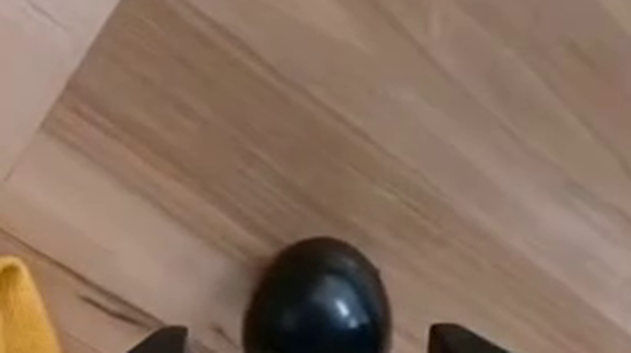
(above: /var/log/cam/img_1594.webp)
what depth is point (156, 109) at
4.7 inches
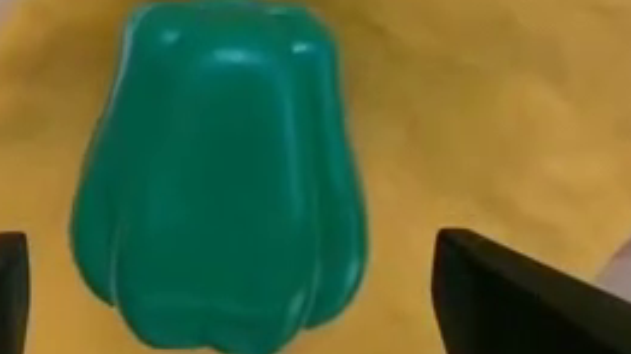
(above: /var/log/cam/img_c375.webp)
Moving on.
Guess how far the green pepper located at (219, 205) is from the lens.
4.4 inches
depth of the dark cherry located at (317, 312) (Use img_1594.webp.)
4.8 inches
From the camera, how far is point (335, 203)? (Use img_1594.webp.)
5.0 inches
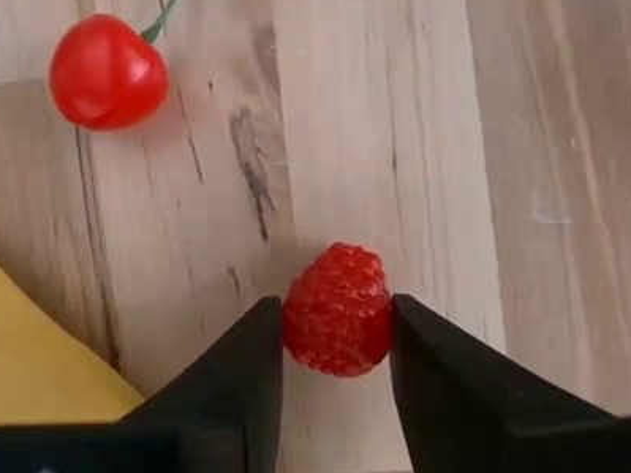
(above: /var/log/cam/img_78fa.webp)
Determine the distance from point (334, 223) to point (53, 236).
2.7 inches
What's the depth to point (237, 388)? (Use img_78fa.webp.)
2.6 inches
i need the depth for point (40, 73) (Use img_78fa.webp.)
4.9 inches
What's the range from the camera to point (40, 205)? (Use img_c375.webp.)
6.0 inches
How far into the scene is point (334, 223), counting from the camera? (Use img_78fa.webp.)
4.7 inches
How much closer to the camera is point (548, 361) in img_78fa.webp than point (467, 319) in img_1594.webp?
0.8 inches
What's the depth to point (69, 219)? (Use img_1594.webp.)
5.0 inches
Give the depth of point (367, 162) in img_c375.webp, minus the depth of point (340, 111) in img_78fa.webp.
1.2 inches
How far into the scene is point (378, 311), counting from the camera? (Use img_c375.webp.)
6.7 inches
